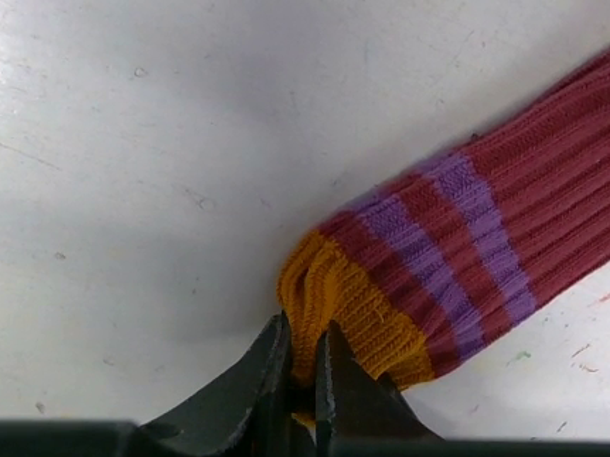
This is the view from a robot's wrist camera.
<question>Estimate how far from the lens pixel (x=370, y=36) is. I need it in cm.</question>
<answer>13.0 cm</answer>
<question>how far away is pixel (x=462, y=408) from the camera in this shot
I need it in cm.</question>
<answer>21.8 cm</answer>
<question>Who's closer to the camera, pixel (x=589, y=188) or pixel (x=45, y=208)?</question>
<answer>pixel (x=45, y=208)</answer>
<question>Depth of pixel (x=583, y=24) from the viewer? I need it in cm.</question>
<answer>14.4 cm</answer>
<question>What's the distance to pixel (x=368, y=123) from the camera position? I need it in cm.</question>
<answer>14.1 cm</answer>
